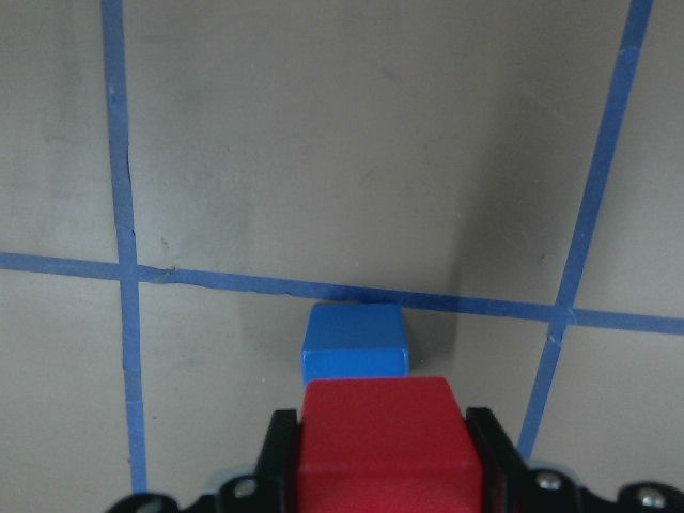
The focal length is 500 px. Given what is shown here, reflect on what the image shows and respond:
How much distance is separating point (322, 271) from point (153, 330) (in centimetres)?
10.3

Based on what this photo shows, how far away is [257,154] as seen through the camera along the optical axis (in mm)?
246

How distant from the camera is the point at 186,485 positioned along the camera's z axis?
0.317 m

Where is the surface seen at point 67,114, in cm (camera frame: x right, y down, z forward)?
(-13.5, -6.9, 24.2)

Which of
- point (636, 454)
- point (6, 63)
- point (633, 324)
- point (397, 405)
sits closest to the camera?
point (397, 405)

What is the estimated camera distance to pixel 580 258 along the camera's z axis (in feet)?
0.849

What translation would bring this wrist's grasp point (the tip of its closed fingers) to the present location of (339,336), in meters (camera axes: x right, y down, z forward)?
(-0.014, -0.020, 0.077)

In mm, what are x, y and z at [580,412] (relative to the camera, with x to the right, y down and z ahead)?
(138, 91, 290)

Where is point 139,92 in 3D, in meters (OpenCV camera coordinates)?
(-0.098, -0.079, 0.237)

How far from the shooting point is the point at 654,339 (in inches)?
10.76

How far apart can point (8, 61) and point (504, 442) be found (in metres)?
0.268

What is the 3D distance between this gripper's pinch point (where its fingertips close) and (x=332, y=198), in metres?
0.128

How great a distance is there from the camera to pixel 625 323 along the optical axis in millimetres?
271

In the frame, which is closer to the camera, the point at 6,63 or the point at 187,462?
the point at 6,63

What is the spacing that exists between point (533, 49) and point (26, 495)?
0.400 m

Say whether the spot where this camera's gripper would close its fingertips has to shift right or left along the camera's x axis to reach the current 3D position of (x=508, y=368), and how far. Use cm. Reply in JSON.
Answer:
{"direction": "right", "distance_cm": 8.1}

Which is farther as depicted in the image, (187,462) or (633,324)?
(187,462)

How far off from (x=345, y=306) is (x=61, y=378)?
176mm

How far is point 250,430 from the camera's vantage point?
301mm

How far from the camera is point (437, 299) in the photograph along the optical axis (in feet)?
0.882

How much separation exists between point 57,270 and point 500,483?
0.249 metres

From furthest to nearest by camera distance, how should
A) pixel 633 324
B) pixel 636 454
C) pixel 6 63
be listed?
pixel 636 454
pixel 633 324
pixel 6 63

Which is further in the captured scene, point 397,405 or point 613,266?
point 613,266

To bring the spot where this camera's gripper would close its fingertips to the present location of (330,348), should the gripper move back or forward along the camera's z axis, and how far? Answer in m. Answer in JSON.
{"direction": "forward", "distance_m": 0.067}

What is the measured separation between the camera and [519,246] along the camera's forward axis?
0.845 ft

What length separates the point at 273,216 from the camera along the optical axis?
256 mm

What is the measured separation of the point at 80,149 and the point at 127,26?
6.4 centimetres
